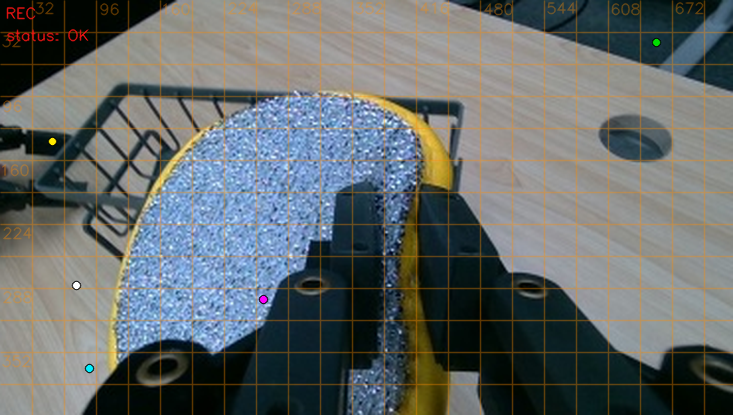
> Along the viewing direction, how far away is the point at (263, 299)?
10.9 centimeters.
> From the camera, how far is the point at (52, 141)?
38.2 centimeters.
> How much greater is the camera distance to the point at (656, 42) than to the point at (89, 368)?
104.0 centimeters.
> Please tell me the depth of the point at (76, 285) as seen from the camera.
32.3 centimeters.
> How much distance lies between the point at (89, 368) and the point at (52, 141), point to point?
21.9 centimeters.
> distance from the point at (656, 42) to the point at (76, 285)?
160.2 centimeters.
